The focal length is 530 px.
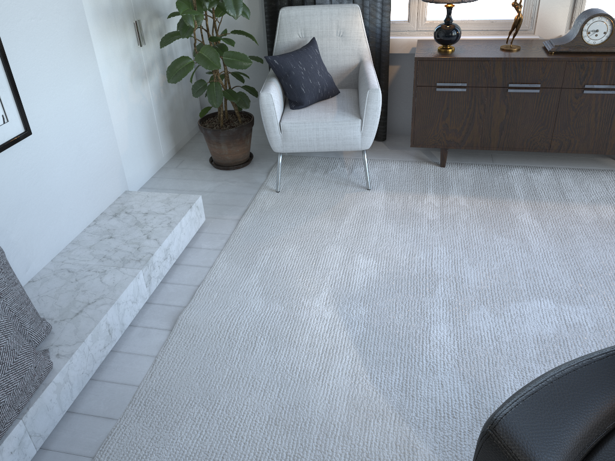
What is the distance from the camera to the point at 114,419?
62.0 inches

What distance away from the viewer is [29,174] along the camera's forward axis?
1.91m

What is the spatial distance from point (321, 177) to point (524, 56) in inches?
45.6

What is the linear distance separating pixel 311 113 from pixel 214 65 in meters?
0.52

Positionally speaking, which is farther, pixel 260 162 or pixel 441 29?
pixel 260 162

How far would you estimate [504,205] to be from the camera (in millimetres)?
2531

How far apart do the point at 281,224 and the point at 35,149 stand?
1064 millimetres

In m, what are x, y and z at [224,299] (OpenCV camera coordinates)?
(-0.31, 0.34, 2.02)

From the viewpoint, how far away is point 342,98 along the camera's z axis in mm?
2799

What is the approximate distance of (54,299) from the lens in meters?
1.84

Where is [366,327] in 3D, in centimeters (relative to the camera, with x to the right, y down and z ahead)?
(21, 41, 185)

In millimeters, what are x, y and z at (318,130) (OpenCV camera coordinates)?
(54, -382, 2584)

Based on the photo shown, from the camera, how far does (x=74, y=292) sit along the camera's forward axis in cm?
187

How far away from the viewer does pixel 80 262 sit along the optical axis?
203cm

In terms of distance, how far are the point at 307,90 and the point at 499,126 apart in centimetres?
99

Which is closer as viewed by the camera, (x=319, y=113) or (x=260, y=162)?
(x=319, y=113)

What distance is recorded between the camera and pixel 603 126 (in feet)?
8.52

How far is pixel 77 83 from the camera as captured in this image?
7.03ft

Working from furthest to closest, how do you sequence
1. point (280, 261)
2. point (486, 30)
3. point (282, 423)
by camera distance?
point (486, 30) → point (280, 261) → point (282, 423)

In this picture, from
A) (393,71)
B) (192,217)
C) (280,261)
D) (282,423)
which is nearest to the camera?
(282,423)

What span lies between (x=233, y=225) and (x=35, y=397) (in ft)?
3.92

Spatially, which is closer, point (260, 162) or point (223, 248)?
point (223, 248)

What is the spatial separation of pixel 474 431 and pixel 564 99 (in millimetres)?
1770
